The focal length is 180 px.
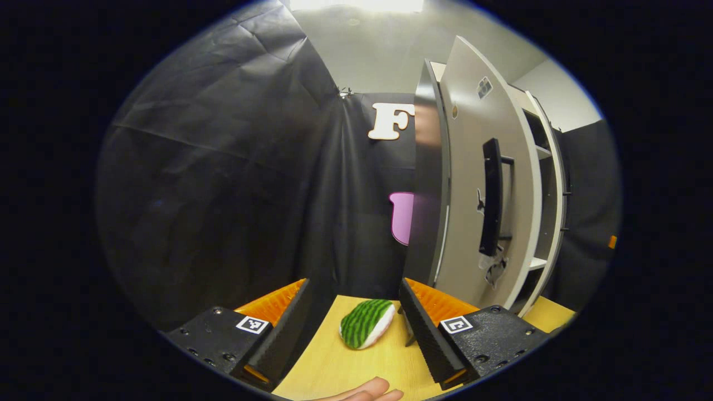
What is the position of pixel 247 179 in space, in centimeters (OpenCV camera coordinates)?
(-23.1, -5.5, 32.8)

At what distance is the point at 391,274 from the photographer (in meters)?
0.90

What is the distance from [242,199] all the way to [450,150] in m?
0.47

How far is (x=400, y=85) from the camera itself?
2.906 feet

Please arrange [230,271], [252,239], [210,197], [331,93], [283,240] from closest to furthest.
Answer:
1. [210,197]
2. [230,271]
3. [252,239]
4. [283,240]
5. [331,93]

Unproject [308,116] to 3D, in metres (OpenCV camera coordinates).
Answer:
(-0.177, -0.368, 0.589)

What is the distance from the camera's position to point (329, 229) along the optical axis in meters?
0.90

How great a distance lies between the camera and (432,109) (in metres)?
0.40

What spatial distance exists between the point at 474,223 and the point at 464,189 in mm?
81

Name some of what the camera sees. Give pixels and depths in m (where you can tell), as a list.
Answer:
- table (334, 367)
- watermelon toy (366, 330): 0.390 m

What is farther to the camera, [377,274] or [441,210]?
[377,274]

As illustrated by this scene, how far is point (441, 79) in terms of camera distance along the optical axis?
33.6 cm

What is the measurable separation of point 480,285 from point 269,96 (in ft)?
1.97

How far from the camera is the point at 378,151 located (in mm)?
914

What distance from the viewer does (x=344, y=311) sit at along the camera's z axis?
23.66 inches

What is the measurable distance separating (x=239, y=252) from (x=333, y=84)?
1.02 meters

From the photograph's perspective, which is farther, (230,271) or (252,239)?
(252,239)

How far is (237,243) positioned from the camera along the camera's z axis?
0.30 metres
